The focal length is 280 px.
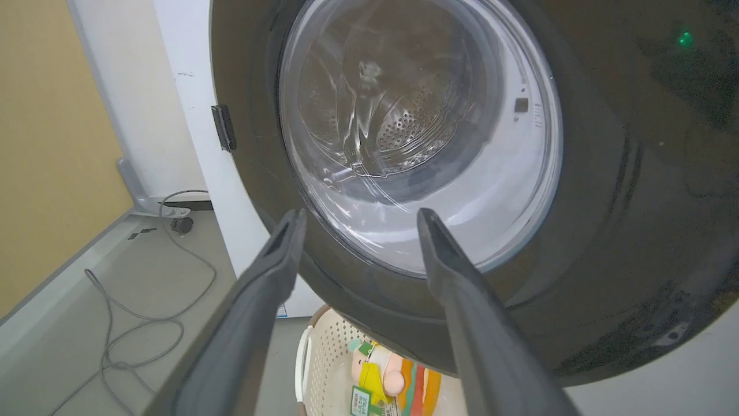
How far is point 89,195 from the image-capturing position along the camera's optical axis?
0.797m

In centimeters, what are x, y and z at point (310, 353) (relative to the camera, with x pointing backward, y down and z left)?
(-44.9, 24.8, 8.8)

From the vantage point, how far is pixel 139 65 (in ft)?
2.653

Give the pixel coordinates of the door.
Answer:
[605,202]

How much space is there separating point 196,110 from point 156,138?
2.341ft

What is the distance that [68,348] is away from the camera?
599 mm

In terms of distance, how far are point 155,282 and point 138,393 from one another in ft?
1.055

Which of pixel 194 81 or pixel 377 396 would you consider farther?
pixel 377 396

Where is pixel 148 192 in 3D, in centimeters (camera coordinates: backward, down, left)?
(-102.4, -2.4, 79.8)

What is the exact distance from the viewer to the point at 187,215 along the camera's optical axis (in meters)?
0.981

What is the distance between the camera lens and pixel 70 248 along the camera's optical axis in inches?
29.02

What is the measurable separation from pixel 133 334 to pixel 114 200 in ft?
1.570

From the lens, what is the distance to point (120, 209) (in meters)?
0.906

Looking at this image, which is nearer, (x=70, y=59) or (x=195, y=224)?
(x=70, y=59)

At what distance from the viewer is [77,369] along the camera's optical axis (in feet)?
1.829

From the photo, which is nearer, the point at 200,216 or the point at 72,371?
the point at 72,371

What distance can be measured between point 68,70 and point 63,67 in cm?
1.4

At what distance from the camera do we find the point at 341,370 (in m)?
0.543
